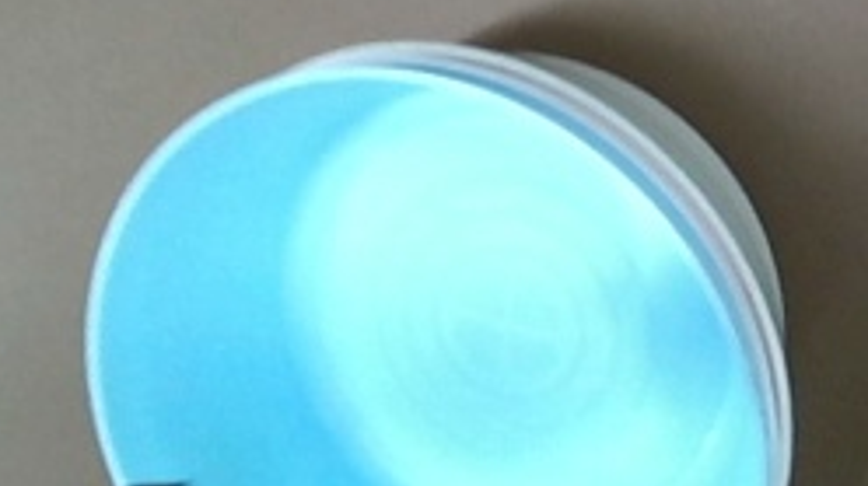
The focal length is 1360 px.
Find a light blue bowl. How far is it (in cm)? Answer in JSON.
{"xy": [432, 305], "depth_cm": 25.8}
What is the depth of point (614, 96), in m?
0.250
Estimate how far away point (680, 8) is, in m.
0.251
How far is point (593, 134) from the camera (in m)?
0.210
